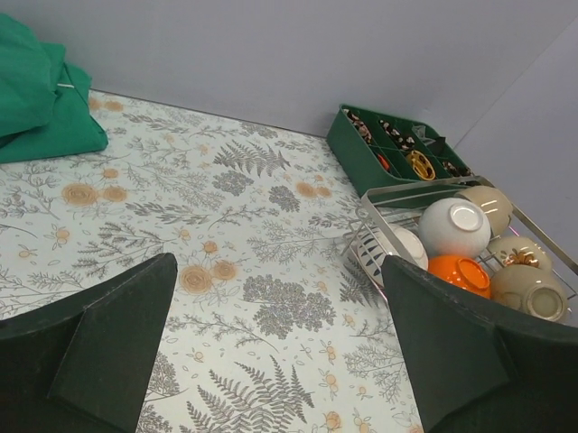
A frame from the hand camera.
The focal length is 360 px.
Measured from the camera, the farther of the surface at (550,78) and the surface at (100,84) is the surface at (550,78).
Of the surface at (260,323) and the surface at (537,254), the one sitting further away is the surface at (537,254).
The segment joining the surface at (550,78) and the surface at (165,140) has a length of 33.2in.
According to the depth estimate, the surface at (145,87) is 24.8in from the camera.
